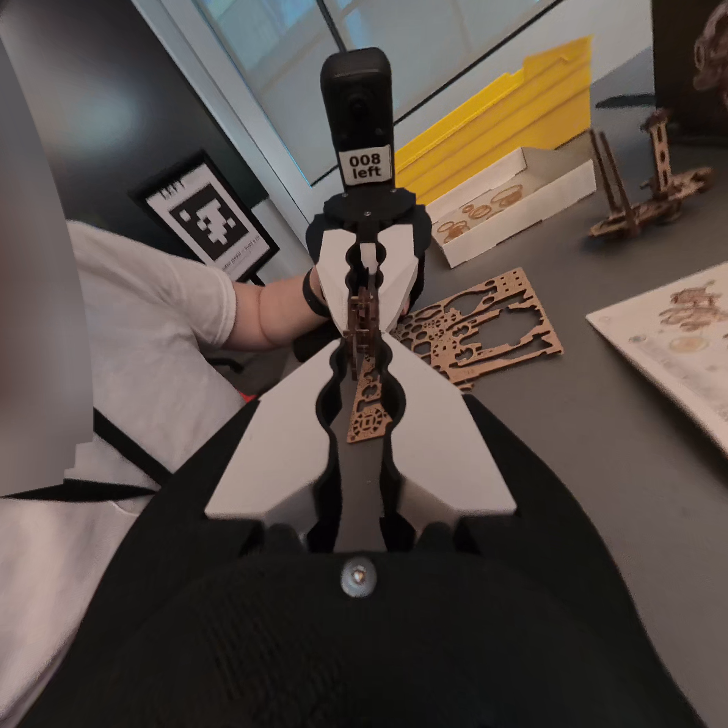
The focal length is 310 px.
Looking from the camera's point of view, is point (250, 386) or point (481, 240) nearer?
point (481, 240)

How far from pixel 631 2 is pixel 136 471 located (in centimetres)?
355.0

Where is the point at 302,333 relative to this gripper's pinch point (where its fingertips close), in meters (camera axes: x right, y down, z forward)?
(-0.091, -0.033, 0.302)

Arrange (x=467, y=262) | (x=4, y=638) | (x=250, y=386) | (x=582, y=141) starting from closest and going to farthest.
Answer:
(x=4, y=638) → (x=467, y=262) → (x=582, y=141) → (x=250, y=386)

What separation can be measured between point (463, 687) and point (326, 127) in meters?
3.158

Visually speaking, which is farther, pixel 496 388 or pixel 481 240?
pixel 481 240

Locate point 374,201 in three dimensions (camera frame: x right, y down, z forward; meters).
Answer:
(0.008, -0.129, 0.242)

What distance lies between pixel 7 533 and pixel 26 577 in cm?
2.9

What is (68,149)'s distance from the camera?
1202 mm

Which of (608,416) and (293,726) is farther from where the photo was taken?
(608,416)

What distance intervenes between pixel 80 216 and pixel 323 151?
1940mm

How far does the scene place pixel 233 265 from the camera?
0.896m

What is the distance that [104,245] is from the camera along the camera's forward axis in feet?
1.020

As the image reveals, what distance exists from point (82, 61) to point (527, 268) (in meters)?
1.706

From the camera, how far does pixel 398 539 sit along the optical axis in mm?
191

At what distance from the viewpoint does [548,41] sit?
2.109m

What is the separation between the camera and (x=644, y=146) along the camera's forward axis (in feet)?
1.126

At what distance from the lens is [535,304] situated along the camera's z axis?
259mm

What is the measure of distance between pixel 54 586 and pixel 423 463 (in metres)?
0.262

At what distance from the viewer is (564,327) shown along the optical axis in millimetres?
234

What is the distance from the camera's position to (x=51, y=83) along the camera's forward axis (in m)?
1.106

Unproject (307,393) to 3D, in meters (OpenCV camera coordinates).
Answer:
(-0.018, 0.009, 0.097)

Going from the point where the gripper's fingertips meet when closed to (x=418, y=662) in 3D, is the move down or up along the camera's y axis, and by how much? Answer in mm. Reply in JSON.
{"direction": "down", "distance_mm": 54}

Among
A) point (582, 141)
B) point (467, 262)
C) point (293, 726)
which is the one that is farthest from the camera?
point (582, 141)

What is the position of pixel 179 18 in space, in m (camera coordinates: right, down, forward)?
(-1.254, -2.344, 2.071)

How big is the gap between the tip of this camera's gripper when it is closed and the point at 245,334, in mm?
340

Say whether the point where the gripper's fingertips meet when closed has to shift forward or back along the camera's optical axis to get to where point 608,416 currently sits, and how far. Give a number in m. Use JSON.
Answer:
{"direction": "forward", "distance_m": 0.023}
